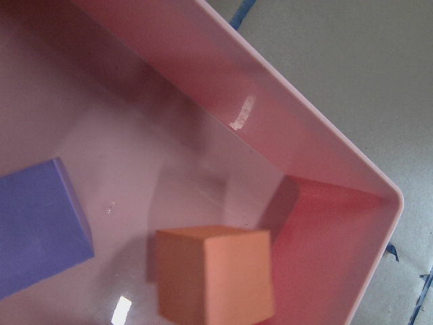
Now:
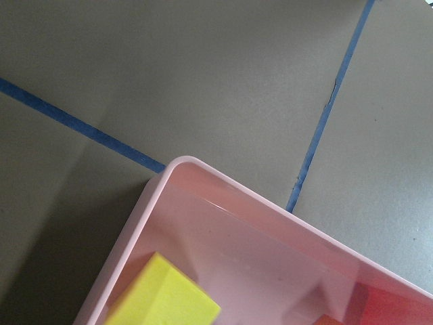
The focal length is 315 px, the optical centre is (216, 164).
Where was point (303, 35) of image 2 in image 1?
out of view
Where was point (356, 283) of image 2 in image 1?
[286, 176]
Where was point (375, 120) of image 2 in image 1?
out of view
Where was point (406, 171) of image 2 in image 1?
[367, 66]
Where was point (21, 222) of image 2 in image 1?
out of view
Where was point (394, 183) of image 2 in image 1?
[351, 75]
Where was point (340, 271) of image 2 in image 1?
[264, 153]
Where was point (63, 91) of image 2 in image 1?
out of view
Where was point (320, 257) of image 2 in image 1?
[235, 118]
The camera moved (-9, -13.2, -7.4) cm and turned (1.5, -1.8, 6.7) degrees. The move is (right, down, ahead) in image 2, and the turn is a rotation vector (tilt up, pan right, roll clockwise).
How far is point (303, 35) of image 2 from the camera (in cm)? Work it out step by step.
Same point in image 1: out of view, so can't triangulate
Depth by eye: about 37.3 cm
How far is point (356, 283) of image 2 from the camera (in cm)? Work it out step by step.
Same point in image 1: (286, 176)
Lens distortion: small
Corrected for the turn = (286, 176) rotated by (-1.5, 1.8, -6.7) degrees = (298, 175)
Disparity in y = 175 - 283 = -108 px
Pixels from centre = 175 - 164 = 11 px
Depth = (focal length * move down - pixels from centre * move ahead) / disparity = (315 * (-13.2) - 11 * (-7.4)) / (-108) = (-4158 - (-81.4)) / (-108) = -4076.6 / (-108) = 37.7 cm
